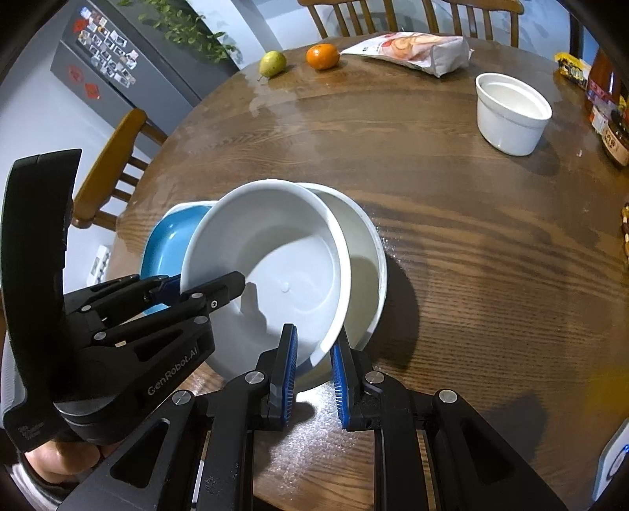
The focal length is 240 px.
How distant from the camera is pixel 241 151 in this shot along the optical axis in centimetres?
31.1

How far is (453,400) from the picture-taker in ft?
0.205

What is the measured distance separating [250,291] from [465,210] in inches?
7.38

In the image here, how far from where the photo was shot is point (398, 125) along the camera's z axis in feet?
0.745

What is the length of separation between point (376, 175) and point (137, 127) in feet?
2.448

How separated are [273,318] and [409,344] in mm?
99

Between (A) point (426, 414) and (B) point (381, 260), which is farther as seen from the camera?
(B) point (381, 260)

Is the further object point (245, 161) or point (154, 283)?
point (245, 161)

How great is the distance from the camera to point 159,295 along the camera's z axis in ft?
0.455

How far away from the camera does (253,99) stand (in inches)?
14.80

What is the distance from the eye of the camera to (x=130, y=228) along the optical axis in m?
0.386

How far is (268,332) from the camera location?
0.164 meters

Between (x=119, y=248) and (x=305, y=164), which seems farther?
(x=119, y=248)

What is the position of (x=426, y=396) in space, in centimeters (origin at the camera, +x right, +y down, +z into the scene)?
(4.1, 4.6, 7.1)

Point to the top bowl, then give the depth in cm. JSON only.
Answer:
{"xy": [275, 271], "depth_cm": 16.9}

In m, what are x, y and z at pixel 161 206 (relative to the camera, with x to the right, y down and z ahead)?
(-0.262, -0.108, 0.352)

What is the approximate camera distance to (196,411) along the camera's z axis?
63mm

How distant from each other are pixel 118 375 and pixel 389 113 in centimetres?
33.1
